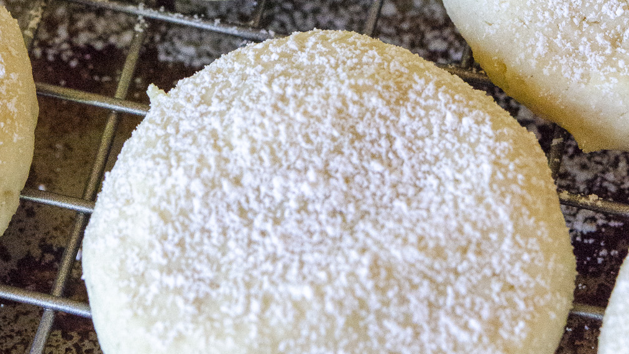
Question: Could you estimate how far the cookie seen at x=328, y=262 is from the camera (inches)?
Answer: 8.3 inches.

